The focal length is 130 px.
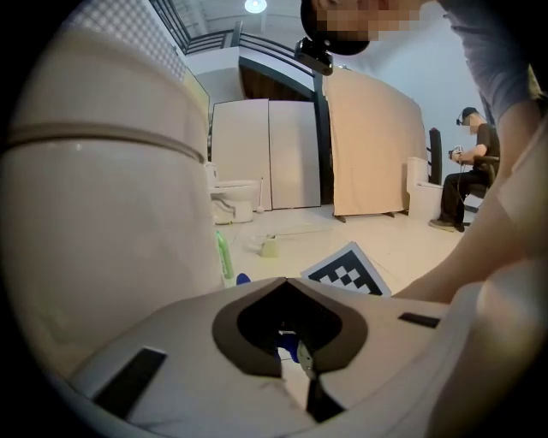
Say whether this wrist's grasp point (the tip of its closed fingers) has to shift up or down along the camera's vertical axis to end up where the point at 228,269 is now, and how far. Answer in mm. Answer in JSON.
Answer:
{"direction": "down", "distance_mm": 167}

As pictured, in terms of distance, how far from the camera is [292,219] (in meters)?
1.380

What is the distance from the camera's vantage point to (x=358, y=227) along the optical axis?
1.018 m

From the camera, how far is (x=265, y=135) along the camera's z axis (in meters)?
1.671

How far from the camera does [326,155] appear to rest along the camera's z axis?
6.171 ft

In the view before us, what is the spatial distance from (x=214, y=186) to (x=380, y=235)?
1.579 metres

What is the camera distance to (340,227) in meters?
1.050

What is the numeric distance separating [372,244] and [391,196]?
1058 mm

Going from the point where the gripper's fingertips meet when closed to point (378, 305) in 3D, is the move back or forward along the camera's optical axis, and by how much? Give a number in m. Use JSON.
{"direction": "back", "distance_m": 0.061}

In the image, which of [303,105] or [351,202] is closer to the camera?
[351,202]

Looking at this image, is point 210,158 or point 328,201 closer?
point 210,158

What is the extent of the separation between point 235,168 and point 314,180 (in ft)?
3.874

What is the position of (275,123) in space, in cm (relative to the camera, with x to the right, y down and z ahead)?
(-8.3, -140.6, 166.5)

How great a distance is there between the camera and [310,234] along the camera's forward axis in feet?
3.144

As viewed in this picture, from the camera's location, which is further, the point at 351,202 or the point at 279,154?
the point at 279,154

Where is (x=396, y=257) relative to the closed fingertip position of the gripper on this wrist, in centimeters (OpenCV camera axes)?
(62.1, 16.5, 43.3)

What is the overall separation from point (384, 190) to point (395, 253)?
104.6 cm

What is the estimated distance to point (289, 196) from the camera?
1.892 meters

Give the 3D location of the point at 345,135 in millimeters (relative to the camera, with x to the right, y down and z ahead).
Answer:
(658, -841, 1101)

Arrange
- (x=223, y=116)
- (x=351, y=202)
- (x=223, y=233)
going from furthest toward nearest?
(x=223, y=116) → (x=351, y=202) → (x=223, y=233)

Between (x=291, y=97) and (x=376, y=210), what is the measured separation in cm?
248.6

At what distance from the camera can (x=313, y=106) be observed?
1687 millimetres

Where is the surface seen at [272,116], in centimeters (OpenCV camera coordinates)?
(-12.2, -152.0, 163.9)

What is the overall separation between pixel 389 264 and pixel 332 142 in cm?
114.7

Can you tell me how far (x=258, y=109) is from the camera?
1581mm

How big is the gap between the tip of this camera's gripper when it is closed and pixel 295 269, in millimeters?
505

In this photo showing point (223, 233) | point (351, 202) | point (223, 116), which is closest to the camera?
point (223, 233)
